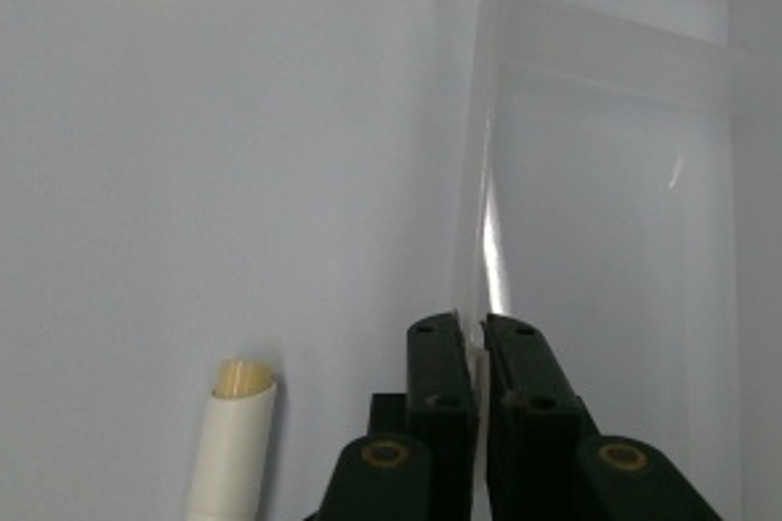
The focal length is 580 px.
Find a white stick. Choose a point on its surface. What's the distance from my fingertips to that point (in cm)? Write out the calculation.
Where the fingertips would meet: at (457, 352), depth: about 11.2 cm
White stick: at (230, 445), depth: about 10.8 cm
Forward = object depth - fingertip depth = 10.8 - 11.2 = -0.4 cm
Right of the fingertips: about -4.3 cm
Down from the fingertips: about 1.7 cm
Distance = sqrt(forward^2 + right^2 + down^2) = sqrt((-0.4)^2 + (-4.3)^2 + 1.7^2) = 4.6 cm
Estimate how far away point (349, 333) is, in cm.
12.5
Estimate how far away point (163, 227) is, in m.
0.128
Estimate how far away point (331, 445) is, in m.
0.120
